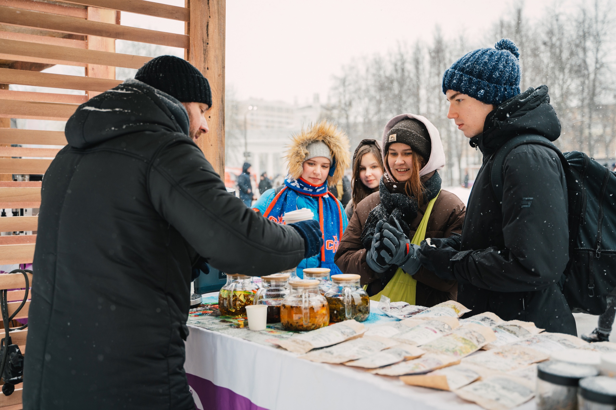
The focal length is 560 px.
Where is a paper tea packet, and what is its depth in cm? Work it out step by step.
Location: (350, 349)
Opposite edges: (300, 358), (395, 342)
Size in the image = √((395 - 300)² + (358 - 342)²) = 96 px
Actual size ≈ 23.6 cm
Distance from the camera = focal length × actual size / size in the image = 560 × 23.6 / 96 = 137.7 cm
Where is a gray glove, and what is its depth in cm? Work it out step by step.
Location: (398, 248)
Opposite edges: (385, 223), (413, 274)
Size in the image = √((413 - 385)² + (274 - 223)²) = 58 px
Actual size ≈ 20.4 cm
Distance from the camera = focal length × actual size / size in the image = 560 × 20.4 / 58 = 197.0 cm
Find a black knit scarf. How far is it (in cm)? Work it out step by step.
Location: (397, 205)
Opposite edges: (360, 237), (438, 174)
Size in the image = √((438 - 360)² + (237 - 174)²) = 100 px
Actual size ≈ 39.9 cm
Distance from the camera = focal length × actual size / size in the image = 560 × 39.9 / 100 = 223.4 cm
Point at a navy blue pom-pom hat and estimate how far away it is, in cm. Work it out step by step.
Location: (486, 73)
Opposite edges: (443, 85), (519, 65)
Size in the image = √((519 - 443)² + (85 - 65)²) = 79 px
Actual size ≈ 25.6 cm
Distance from the camera = focal length × actual size / size in the image = 560 × 25.6 / 79 = 181.5 cm
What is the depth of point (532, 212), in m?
1.56
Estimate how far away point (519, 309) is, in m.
1.68
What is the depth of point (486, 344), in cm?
141.2
